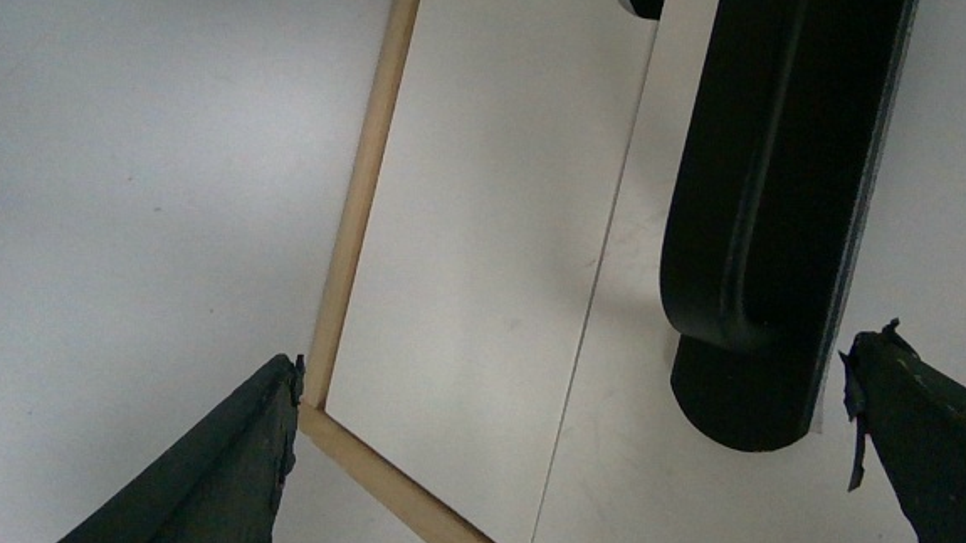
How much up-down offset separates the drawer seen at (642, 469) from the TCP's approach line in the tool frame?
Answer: Down by 1.7 in
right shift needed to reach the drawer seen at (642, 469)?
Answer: Yes
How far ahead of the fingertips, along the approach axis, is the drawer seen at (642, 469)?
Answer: 0.6 in
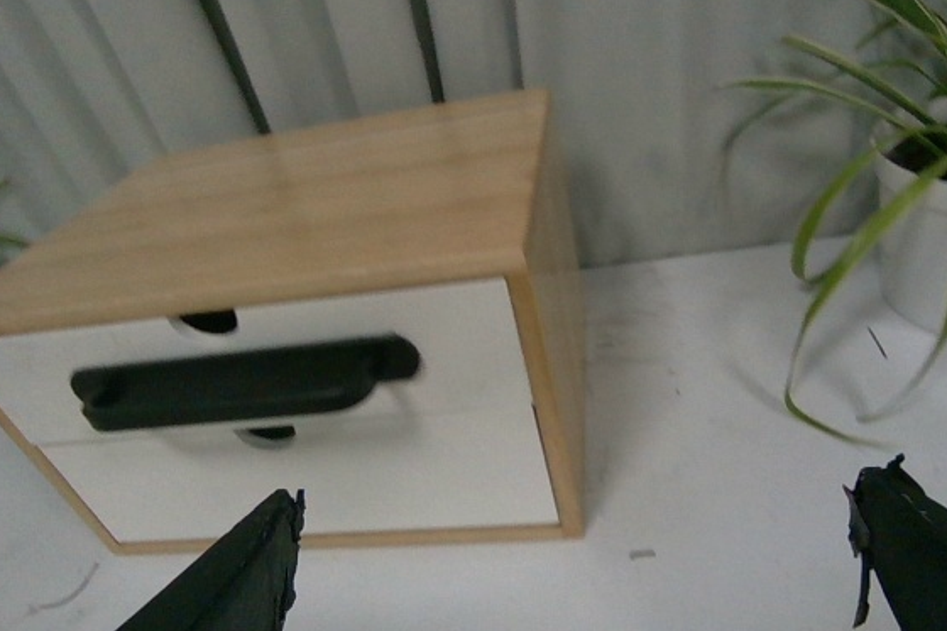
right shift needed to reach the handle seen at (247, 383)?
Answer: No
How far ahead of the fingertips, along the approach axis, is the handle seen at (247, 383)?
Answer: 7.8 in
